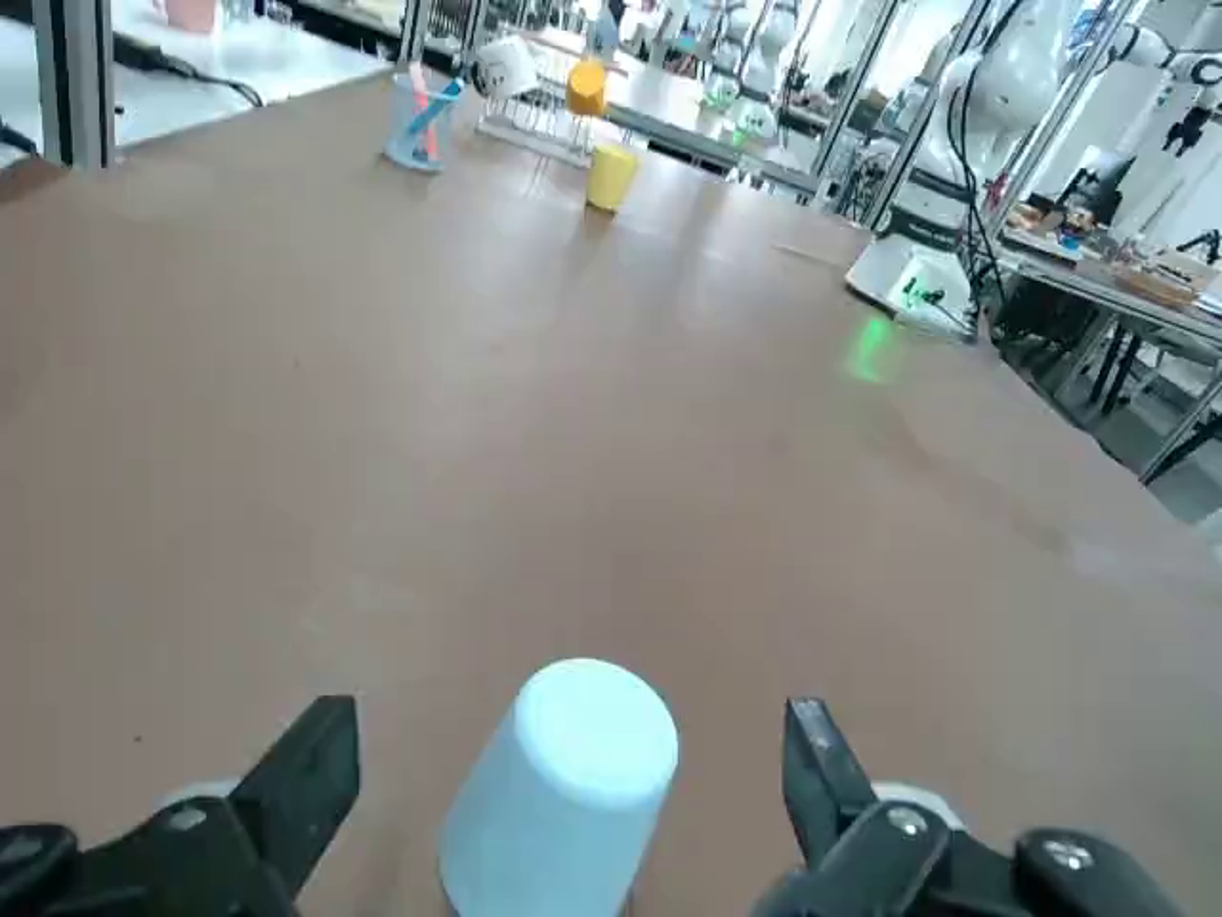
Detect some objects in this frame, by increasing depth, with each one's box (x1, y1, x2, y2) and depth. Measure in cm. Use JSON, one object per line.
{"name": "light blue cup", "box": [439, 659, 678, 917], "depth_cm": 23.3}
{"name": "light blue cup", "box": [384, 73, 462, 172], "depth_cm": 99.6}
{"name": "yellow cup", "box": [586, 145, 640, 212], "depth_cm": 113.5}
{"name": "white mug", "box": [472, 34, 538, 99], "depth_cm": 125.4}

